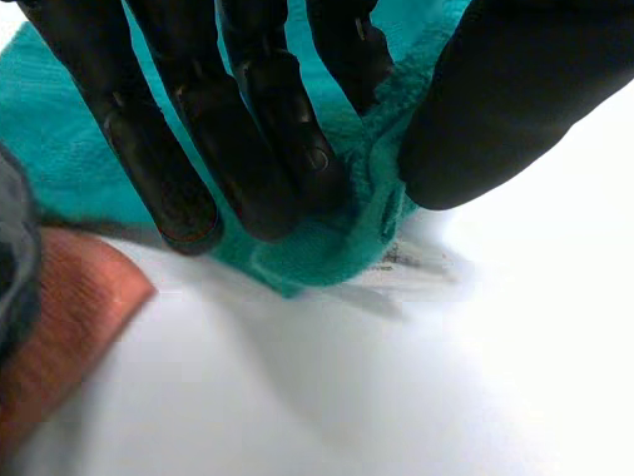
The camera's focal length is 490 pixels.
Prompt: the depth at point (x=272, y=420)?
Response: 21.6 cm

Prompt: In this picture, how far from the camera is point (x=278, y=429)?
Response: 21.5 cm

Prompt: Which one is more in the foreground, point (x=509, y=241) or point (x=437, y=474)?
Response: point (x=437, y=474)

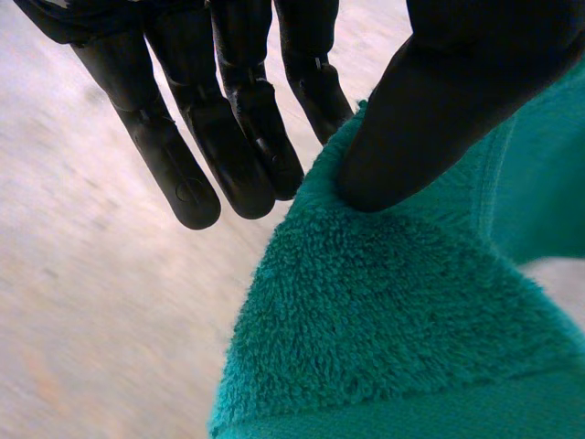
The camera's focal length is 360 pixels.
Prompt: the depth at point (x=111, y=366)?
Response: 49.6 cm

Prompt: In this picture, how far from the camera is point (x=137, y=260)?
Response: 57.1 cm

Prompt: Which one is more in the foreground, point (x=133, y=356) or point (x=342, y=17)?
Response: point (x=133, y=356)

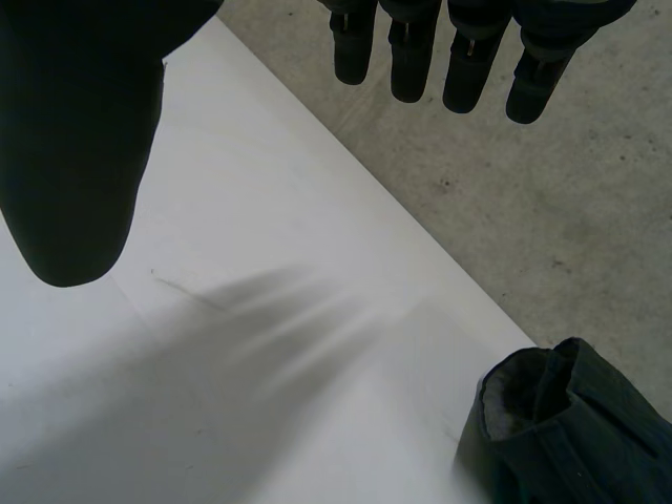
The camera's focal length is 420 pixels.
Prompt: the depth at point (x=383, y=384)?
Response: 29.3 cm

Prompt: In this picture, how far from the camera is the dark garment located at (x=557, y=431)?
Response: 23.1 cm

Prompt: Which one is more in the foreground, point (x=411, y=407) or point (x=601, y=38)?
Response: point (x=411, y=407)

